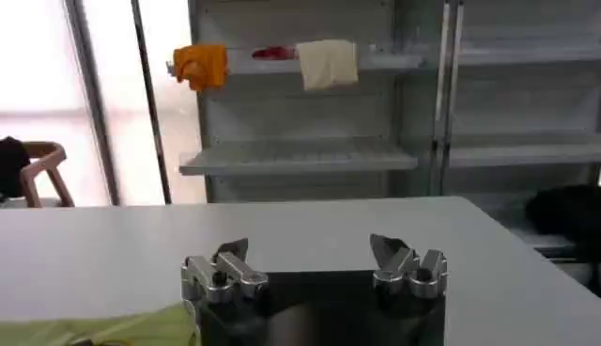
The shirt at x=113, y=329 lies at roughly 31.9 centimeters from the camera.
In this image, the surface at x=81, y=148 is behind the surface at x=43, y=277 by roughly 142.1 centimeters.
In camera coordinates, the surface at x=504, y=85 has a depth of 139.6 centimeters.
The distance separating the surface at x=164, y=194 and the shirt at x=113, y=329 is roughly 85.5 centimeters.
